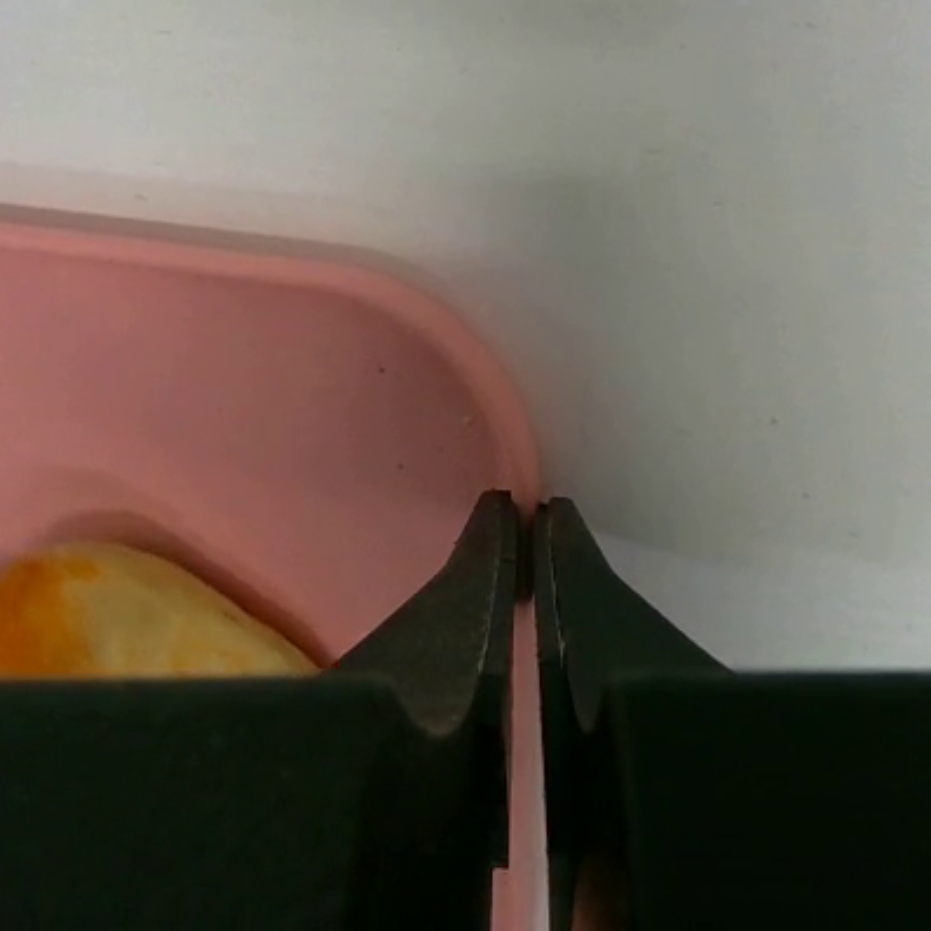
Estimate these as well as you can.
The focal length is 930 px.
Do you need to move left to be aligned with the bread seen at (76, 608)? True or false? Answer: True.
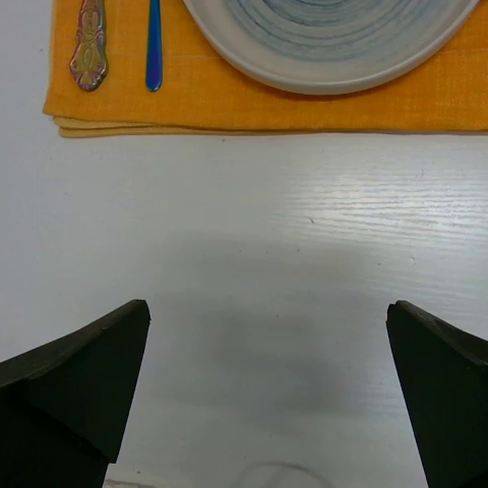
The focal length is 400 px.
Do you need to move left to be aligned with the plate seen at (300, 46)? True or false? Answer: False.
